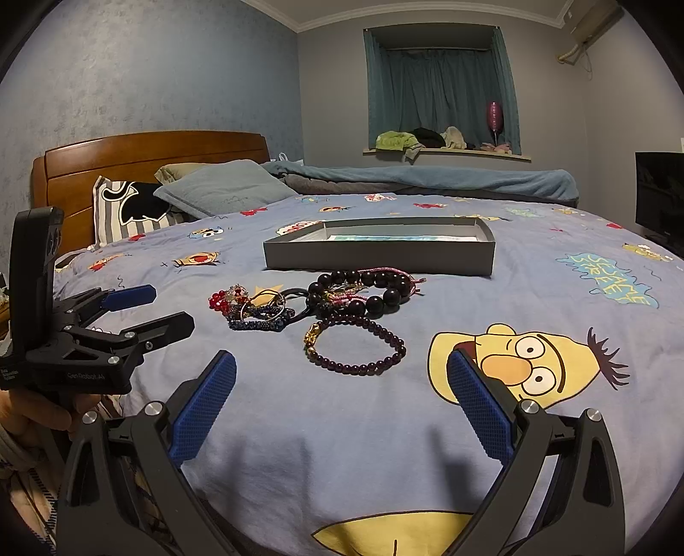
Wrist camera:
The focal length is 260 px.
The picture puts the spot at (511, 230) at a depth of 45 cm.
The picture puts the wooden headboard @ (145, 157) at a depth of 99 cm.
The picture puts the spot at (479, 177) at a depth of 109 cm.
